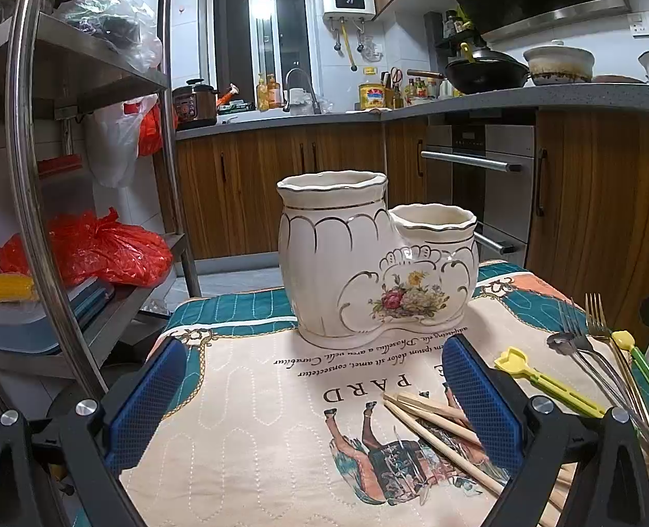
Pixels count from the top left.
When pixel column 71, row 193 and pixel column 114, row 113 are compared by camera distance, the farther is pixel column 114, row 113.
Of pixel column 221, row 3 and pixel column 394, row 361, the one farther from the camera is pixel column 221, row 3.
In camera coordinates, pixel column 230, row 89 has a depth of 74.5 in.
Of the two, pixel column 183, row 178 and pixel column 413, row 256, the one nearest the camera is pixel column 413, row 256.
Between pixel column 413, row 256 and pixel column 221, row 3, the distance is 96.7 in.
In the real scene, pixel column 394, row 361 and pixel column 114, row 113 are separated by 35.9 in, point to point.
